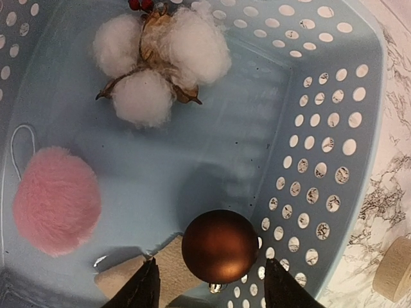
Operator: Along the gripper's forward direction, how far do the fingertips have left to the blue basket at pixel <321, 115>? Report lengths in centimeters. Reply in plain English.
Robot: The along-axis distance from the fingertips to the blue basket at pixel <321, 115> works out to 5.8 cm.
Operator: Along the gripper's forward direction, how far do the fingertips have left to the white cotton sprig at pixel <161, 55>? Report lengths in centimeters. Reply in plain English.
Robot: The along-axis distance from the fingertips to the white cotton sprig at pixel <161, 55> works out to 5.9 cm.
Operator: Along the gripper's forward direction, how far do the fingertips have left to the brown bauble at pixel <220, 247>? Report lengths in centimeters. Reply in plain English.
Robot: The along-axis distance from the fingertips to the brown bauble at pixel <220, 247> works out to 1.6 cm.
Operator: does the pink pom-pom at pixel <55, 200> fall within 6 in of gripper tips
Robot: Yes
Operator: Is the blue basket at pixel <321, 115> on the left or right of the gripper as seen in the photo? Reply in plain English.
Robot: For alignment with the blue basket at pixel <321, 115>, the direction of travel is right.
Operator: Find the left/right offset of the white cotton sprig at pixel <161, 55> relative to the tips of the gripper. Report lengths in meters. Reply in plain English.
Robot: Measured left/right from the fingertips, the white cotton sprig at pixel <161, 55> sits 0.028 m to the left.
